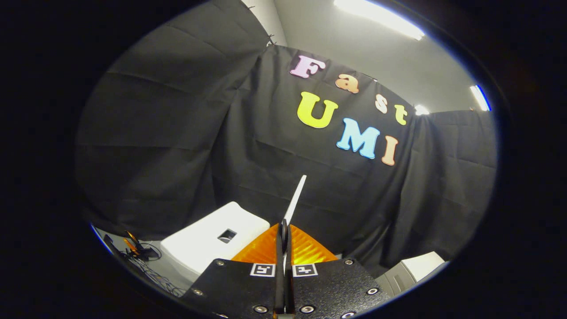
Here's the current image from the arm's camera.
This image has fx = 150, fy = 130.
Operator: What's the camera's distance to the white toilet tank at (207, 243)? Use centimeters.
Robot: Its depth is about 26.5cm.
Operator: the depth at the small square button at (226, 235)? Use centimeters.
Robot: Its depth is about 32.4cm.
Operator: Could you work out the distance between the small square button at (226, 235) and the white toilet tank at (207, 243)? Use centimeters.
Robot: Close to 6.6cm.
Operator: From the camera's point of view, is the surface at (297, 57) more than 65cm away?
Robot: Yes
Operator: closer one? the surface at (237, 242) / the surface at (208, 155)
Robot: The surface at (237, 242), it seems.
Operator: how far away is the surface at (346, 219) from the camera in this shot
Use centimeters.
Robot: I'd estimate 112.2cm.
